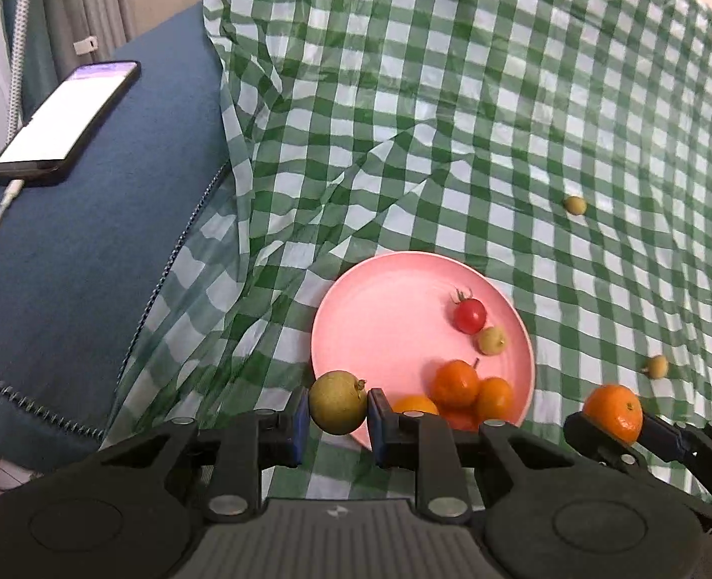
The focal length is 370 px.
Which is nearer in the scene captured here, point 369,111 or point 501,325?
point 501,325

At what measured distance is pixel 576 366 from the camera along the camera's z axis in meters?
0.34

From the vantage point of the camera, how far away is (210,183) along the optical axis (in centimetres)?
35.0

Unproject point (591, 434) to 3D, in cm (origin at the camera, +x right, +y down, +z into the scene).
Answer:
(11.8, 7.0, 14.9)

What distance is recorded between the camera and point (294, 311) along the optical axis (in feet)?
1.07

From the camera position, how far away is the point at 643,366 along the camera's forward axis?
0.34 m

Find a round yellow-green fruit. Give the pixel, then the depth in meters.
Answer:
(337, 400), 0.128 meters

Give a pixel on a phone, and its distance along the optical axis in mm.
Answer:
(65, 120), 198 mm

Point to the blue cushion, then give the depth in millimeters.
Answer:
(74, 282), 184 millimeters

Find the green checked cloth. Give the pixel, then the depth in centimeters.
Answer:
(450, 120), 50.7 centimeters

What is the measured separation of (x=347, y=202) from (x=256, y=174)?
109 millimetres

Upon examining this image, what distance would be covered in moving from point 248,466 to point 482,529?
4.9cm

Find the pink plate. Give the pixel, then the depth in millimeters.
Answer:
(375, 292), 340 millimeters

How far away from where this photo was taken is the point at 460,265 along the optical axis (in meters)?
0.35

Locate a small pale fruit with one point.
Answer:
(492,341)

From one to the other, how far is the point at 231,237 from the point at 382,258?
5.67 inches

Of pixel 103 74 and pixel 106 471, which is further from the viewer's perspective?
pixel 103 74

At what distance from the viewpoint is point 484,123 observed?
507mm

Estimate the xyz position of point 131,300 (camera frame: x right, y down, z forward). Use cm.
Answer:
(-16.8, 0.7, 24.4)

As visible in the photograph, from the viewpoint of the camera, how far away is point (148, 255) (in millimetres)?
262

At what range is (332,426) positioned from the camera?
126mm

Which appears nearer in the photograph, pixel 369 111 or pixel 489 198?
pixel 489 198

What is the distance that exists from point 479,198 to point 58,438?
0.48 m
